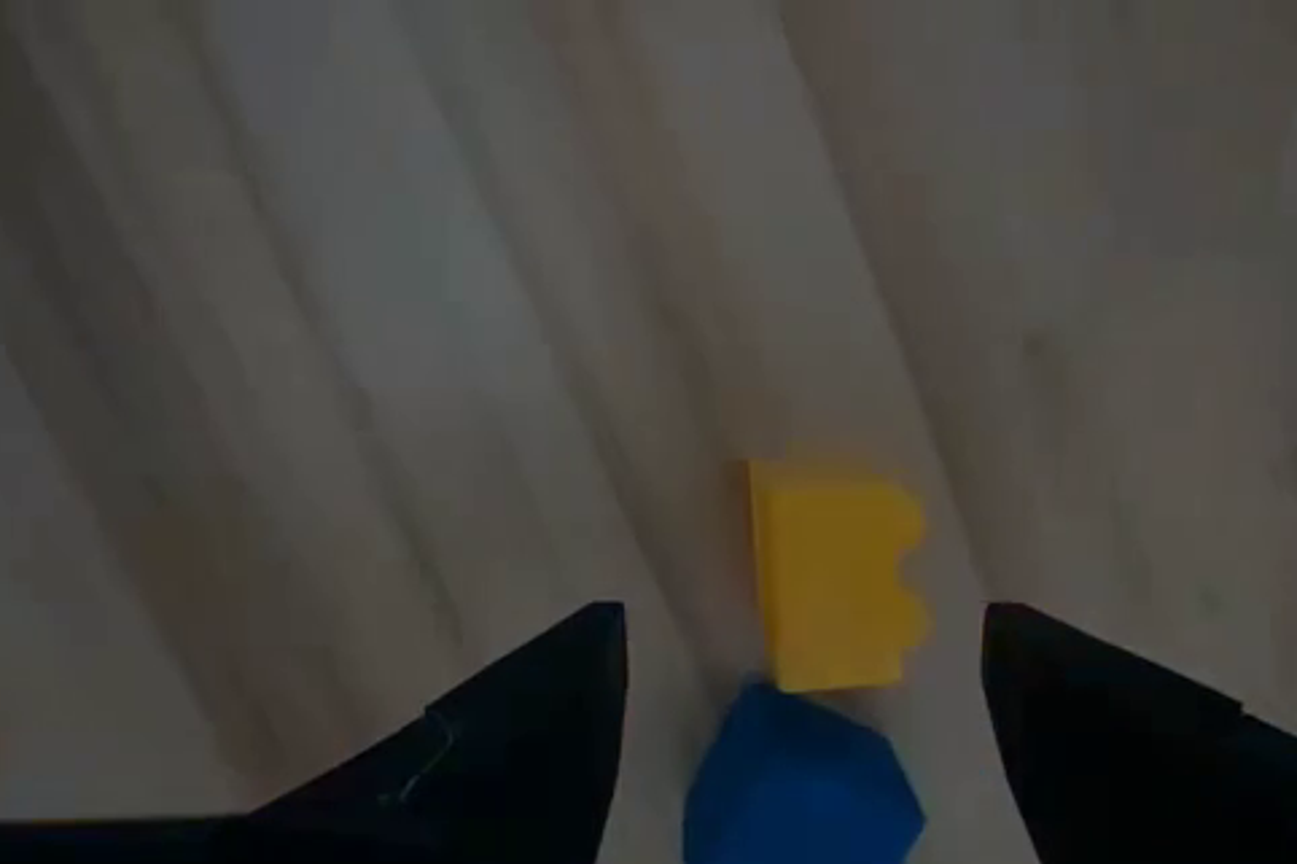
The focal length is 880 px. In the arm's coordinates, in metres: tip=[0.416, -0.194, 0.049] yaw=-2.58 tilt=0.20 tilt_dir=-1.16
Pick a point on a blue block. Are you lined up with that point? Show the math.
Blue block: pixel (803, 806)
Where the gripper would land: (796, 588)
Gap right in the picture ≈ 0.002 m
Gap up in the picture ≈ -0.036 m
Picture right, in the arm's axes = (cos(yaw), sin(yaw)) = (cos(-2.58), sin(-2.58)) = (-0.846, -0.533)
Picture up, in the arm's axes = (-sin(yaw), cos(yaw)) = (0.533, -0.846)
Move = gap right × picture right + gap up × picture up = 0.002 × (-0.846, -0.533) + (-0.036) × (0.533, -0.846) = (-0.021, 0.029) m
New position = tip + move = (0.416, -0.194) + (-0.021, 0.029) = (0.395, -0.165) m
Length of the move = √((-0.021)² + 0.029²) = 0.036 m
Lined up (within 0.02 m)? 0.036 ≥ 0.02, so no
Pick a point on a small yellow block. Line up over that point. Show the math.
Small yellow block: pixel (838, 523)
Where the gripper would land: (796, 588)
Gap right in the picture ≈ 0.006 m
Gap up in the picture ≈ 0.010 m
Picture right, in the arm's axes = (cos(yaw), sin(yaw)) = (cos(-2.58), sin(-2.58)) = (-0.846, -0.533)
Picture up, in the arm's axes = (-sin(yaw), cos(yaw)) = (0.533, -0.846)
Move = gap right × picture right + gap up × picture up = 0.006 × (-0.846, -0.533) + 0.010 × (0.533, -0.846) = (0.000, -0.012) m
New position = tip + move = (0.416, -0.194) + (0.000, -0.012) = (0.416, -0.206) m
Length of the move = √(0.000² + (-0.012)²) = 0.012 m
Already lined up (within 0.02 m)? 0.012 < 0.02, so yes
